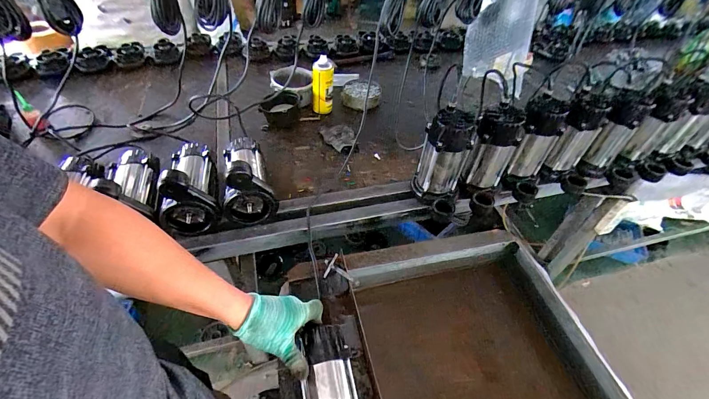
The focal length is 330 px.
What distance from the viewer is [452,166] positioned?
2.548ft

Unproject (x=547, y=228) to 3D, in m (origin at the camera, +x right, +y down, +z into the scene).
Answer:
(1.111, 0.168, 1.894)

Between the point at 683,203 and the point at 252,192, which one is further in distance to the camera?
the point at 683,203

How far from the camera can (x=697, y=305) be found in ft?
5.041

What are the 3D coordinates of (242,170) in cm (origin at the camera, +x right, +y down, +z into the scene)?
(-23.0, -5.9, 67.3)

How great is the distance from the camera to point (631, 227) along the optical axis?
5.772ft

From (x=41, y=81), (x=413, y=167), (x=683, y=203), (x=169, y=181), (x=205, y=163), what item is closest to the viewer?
(x=169, y=181)

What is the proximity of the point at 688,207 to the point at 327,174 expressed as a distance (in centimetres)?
173.1

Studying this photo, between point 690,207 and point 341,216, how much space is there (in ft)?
5.678

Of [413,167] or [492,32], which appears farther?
[492,32]

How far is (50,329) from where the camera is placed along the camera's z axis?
24.2 centimetres

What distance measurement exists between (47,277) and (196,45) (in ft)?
4.244

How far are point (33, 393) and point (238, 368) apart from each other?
1.182 meters

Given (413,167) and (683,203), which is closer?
(413,167)

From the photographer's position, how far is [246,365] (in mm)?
1261

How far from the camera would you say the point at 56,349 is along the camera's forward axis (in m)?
0.244

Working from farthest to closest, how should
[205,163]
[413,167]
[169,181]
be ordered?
1. [413,167]
2. [205,163]
3. [169,181]

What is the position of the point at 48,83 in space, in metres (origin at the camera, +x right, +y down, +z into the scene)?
(-0.988, -0.374, 1.060)

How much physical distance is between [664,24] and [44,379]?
9.112 ft

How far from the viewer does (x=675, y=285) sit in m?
1.619

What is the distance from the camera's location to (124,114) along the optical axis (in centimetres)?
105.7

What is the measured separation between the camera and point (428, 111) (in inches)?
45.03

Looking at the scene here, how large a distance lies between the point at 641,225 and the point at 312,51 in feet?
6.399
